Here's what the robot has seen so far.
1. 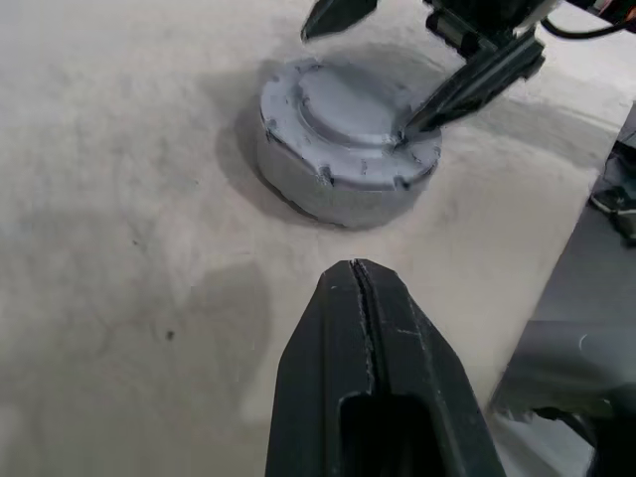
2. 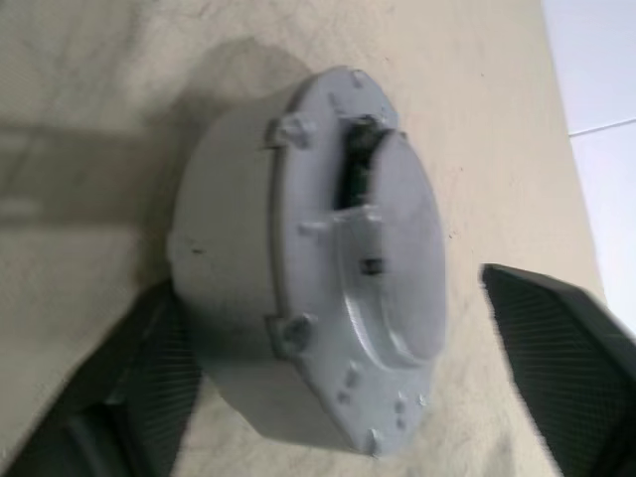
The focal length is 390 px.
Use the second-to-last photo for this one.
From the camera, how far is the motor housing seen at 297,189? Approximately 0.182 m.
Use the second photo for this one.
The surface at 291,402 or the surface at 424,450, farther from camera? The surface at 424,450 is further away.
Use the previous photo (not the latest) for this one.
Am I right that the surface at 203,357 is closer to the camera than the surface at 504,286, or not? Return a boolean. true
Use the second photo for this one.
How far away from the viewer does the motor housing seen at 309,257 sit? It's about 0.069 m away.
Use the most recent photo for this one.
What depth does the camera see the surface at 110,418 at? The surface at 110,418 sits about 0.060 m away.
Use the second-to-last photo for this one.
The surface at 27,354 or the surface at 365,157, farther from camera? The surface at 365,157 is further away.
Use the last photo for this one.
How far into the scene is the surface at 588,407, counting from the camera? 0.066 m or so.
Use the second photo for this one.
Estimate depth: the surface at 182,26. It's 0.107 m away.
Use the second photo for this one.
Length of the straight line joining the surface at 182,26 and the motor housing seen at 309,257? roughly 0.080 m
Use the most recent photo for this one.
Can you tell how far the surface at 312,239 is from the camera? About 0.070 m from the camera.
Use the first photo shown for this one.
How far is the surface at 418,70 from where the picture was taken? The depth is 0.310 m.
